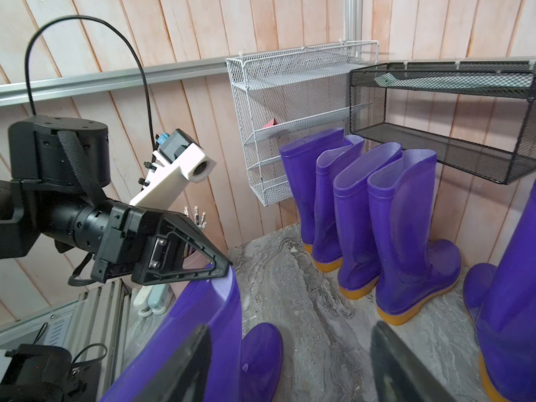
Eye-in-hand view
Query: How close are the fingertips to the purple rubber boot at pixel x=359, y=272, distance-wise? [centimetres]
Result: about 42 cm
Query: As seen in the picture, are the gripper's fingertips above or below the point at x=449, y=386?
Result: above
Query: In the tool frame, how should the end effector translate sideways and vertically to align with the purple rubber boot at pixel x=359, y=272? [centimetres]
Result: right: 13 cm, down: 26 cm
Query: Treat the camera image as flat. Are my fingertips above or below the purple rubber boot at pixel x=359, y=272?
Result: below
